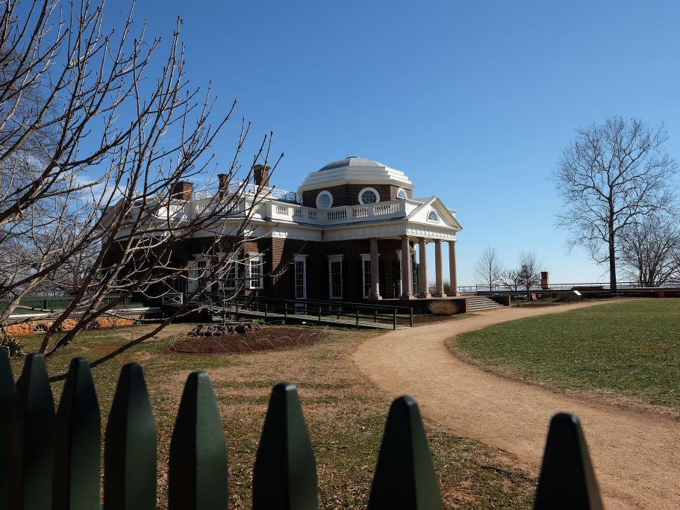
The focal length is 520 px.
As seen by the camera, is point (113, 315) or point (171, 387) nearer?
point (113, 315)

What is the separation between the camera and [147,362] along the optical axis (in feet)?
43.7

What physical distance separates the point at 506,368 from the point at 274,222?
18713 mm

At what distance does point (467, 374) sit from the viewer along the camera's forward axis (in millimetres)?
11412

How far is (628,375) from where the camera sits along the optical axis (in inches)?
402

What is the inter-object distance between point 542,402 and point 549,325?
11245 millimetres

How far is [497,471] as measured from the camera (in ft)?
18.1

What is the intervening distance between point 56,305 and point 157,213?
23024 mm

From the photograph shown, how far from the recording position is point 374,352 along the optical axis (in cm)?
1489

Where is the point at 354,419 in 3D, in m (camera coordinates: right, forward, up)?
(0.22, 7.54, -2.37)

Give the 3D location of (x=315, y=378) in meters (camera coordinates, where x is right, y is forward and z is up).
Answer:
(-0.51, 10.81, -2.54)

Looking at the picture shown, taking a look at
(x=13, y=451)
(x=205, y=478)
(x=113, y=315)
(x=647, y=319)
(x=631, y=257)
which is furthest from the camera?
(x=631, y=257)

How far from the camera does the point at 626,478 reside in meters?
5.30

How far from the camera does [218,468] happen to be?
1.49m

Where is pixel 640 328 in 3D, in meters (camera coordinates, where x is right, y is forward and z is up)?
(9.50, 16.52, -2.33)

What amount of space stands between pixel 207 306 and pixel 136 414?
1.71 m

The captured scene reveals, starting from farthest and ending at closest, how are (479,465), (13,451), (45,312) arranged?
(479,465) → (45,312) → (13,451)

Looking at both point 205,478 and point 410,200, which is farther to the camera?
point 410,200

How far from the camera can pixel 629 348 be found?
512 inches

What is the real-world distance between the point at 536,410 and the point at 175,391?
6.20 meters

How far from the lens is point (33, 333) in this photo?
69.6 feet

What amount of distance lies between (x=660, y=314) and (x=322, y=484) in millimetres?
20375

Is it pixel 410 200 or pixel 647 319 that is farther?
pixel 410 200
